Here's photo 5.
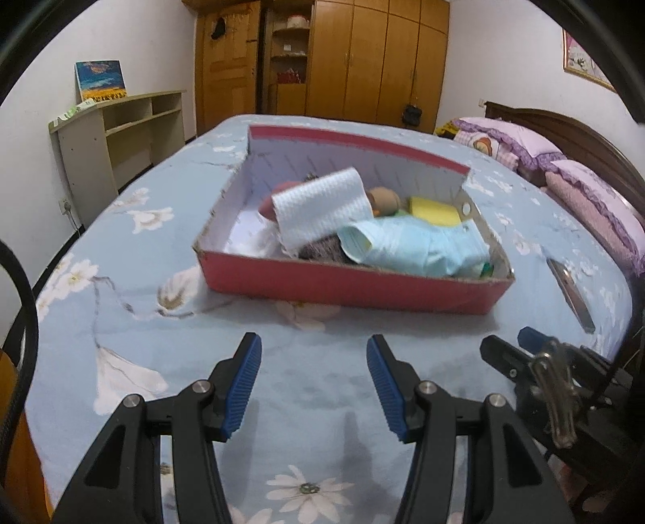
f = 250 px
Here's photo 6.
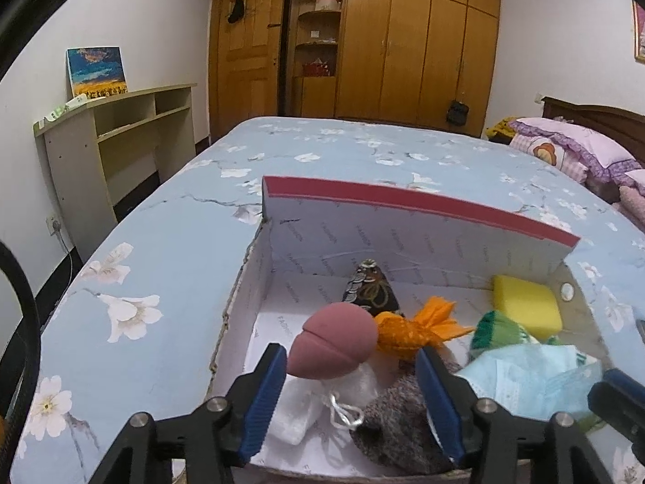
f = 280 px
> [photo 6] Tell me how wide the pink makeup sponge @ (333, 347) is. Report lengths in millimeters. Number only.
41
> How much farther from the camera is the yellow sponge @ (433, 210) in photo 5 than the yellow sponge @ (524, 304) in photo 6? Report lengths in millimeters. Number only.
60
